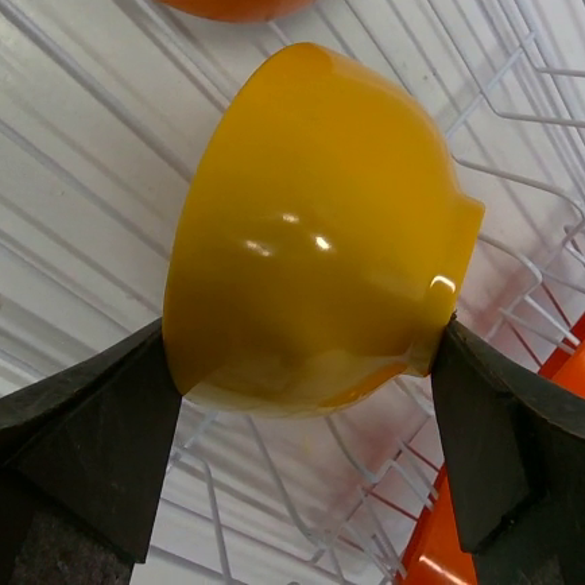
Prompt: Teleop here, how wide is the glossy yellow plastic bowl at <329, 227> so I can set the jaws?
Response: 67 millimeters

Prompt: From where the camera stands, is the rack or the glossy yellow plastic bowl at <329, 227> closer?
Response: the glossy yellow plastic bowl

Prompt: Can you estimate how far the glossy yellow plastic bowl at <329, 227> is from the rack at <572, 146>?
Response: 256 millimeters

